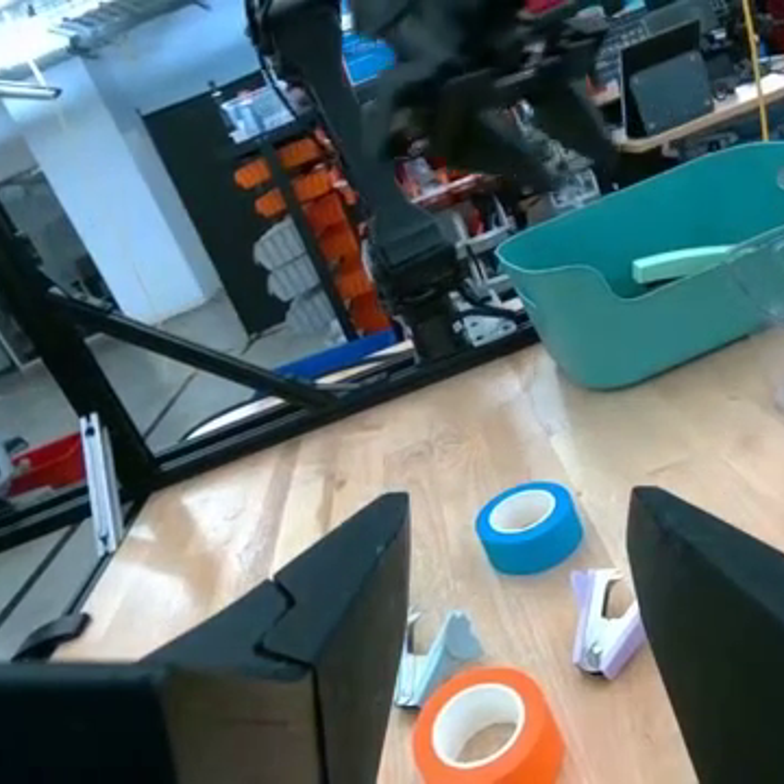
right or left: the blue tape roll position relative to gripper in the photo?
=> right
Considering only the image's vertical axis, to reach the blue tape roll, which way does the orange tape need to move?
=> up
